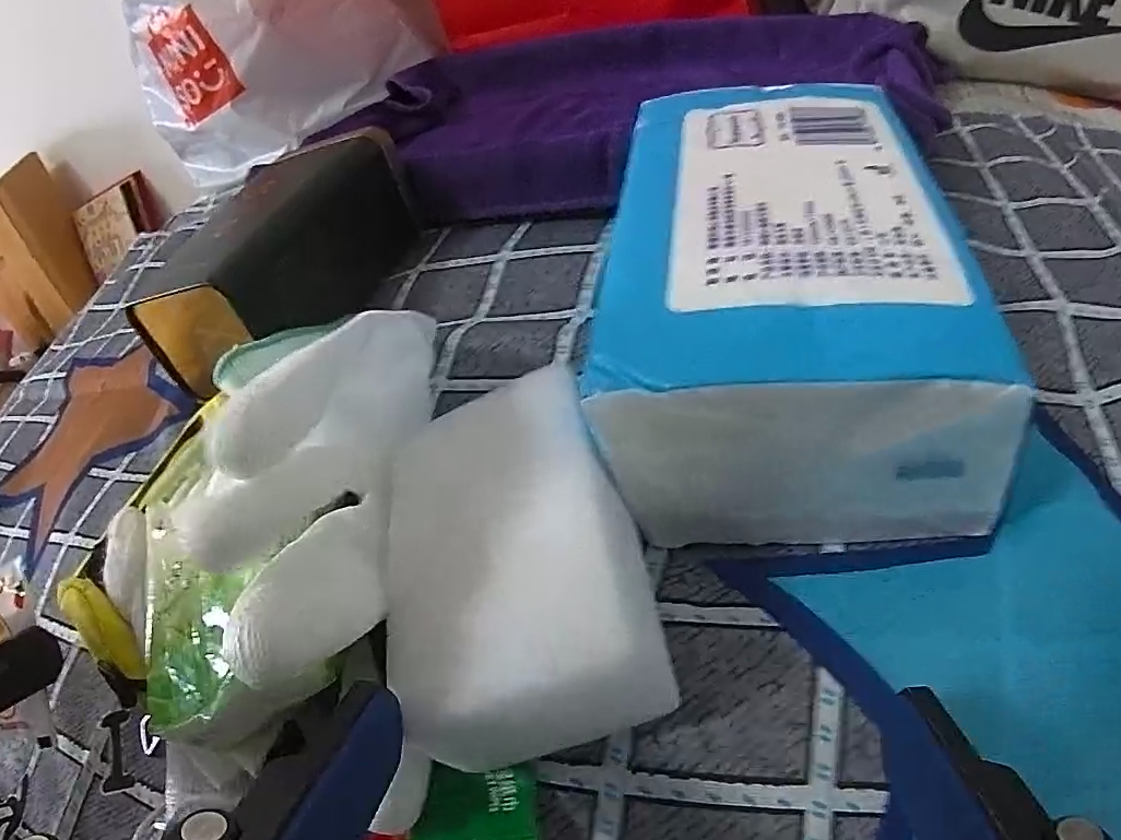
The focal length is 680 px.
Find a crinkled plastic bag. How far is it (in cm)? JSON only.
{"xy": [260, 39], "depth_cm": 32.2}
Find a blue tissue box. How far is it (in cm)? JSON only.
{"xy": [806, 365], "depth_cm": 11.8}
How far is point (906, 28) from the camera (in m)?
0.28
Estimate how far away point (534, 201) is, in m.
0.27
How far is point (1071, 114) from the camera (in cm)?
29.0
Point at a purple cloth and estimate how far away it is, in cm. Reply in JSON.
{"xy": [564, 138], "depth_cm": 24.7}
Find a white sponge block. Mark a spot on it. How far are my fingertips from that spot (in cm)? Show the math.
Where the fingertips would meet: pixel (647, 695), depth ≈ 12.9 cm
White sponge block: pixel (521, 616), depth ≈ 12.4 cm
Forward = object depth - fingertip depth = 12.4 - 12.9 = -0.5 cm
Right of the fingertips ≈ -2.4 cm
Down from the fingertips ≈ -1.6 cm
Distance = √(forward² + right² + down²) = √((-0.5)² + (-2.4)² + (-1.6)²) = 2.9 cm
